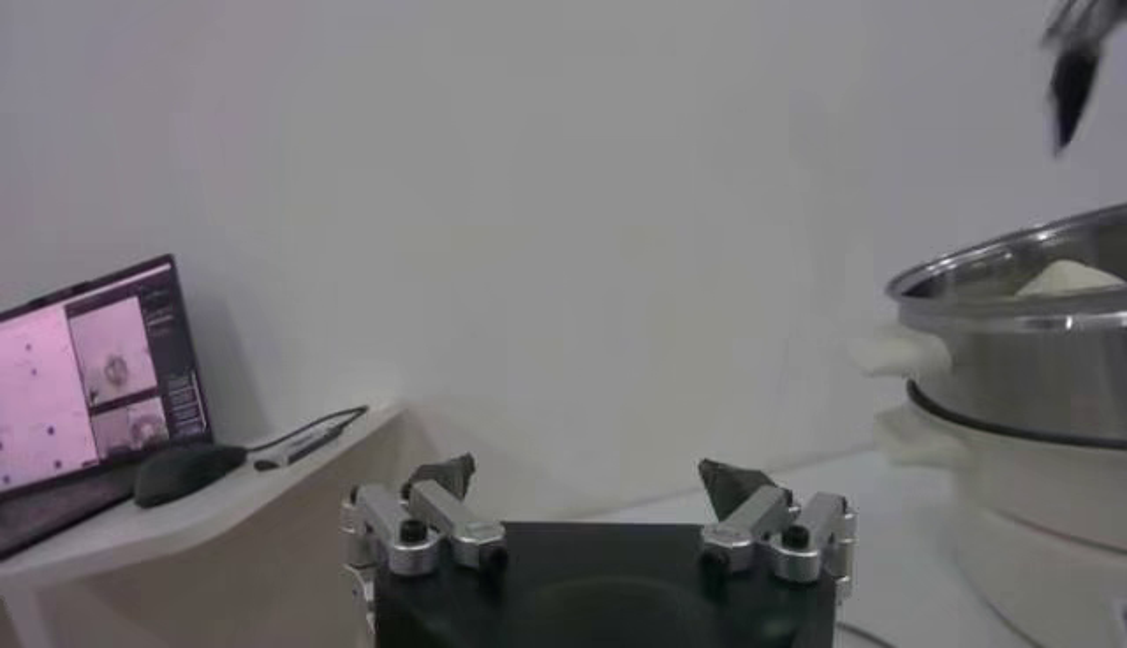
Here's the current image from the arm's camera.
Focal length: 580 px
To grasp the handle at (x=913, y=442), the gripper must open about 3.1 centimetres.
Along its longest axis, the handle at (x=913, y=442) measures 6.1 centimetres.
